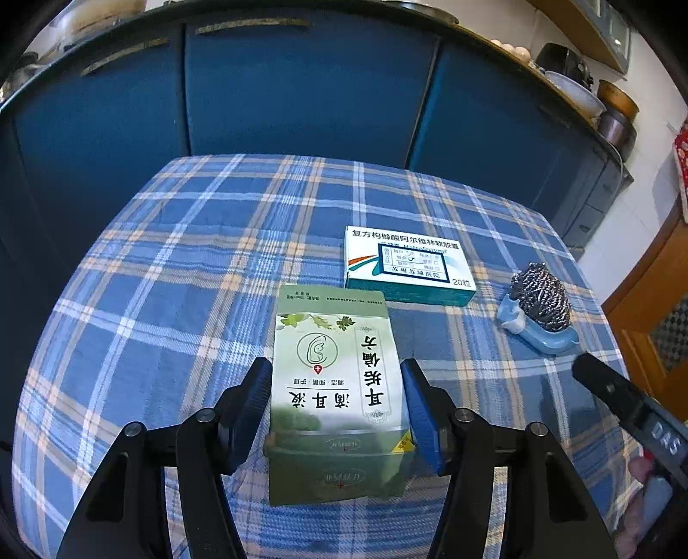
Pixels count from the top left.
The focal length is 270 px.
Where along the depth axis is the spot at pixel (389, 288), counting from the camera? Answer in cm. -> About 16.2 cm.
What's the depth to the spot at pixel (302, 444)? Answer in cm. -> About 8.3 cm.
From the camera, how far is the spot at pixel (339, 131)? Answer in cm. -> About 37.0 cm.
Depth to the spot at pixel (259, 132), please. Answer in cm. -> About 34.0 cm.
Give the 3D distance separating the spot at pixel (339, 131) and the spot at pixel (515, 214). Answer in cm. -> About 29.5 cm.
